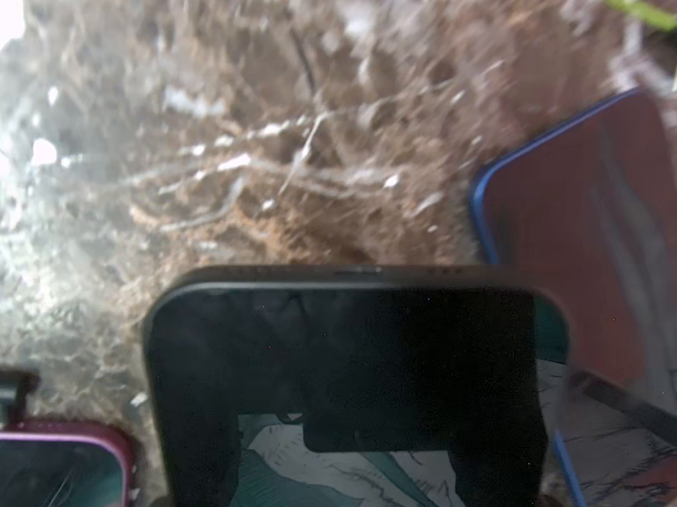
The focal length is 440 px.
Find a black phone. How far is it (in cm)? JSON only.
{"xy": [351, 422], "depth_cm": 7.2}
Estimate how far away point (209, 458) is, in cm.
7.5
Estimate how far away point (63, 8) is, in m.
0.10
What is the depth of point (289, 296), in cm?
6.4
